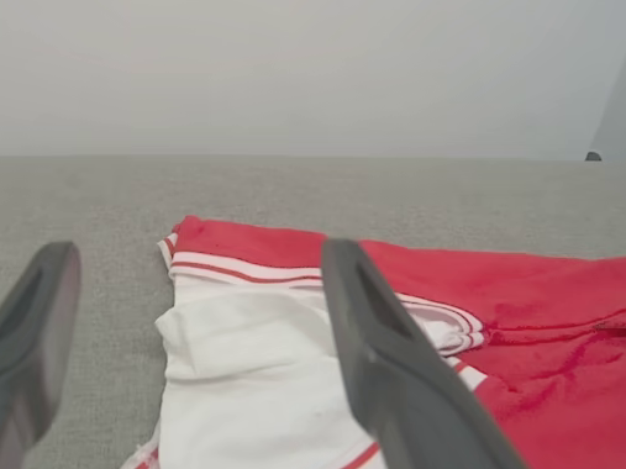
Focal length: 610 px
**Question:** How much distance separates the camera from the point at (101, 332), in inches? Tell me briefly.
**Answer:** The point at (101, 332) lies at roughly 12 in from the camera.

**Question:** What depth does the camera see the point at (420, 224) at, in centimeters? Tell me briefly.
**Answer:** Looking through the camera, the point at (420, 224) is about 43 cm away.

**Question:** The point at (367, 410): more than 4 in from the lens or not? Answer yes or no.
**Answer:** no

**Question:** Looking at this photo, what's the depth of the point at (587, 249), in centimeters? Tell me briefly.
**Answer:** The point at (587, 249) lies at roughly 43 cm from the camera.

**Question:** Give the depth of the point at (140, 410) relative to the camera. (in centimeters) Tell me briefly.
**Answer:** From where the picture was taken, the point at (140, 410) is about 27 cm away.

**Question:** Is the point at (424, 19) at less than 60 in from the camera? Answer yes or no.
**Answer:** yes

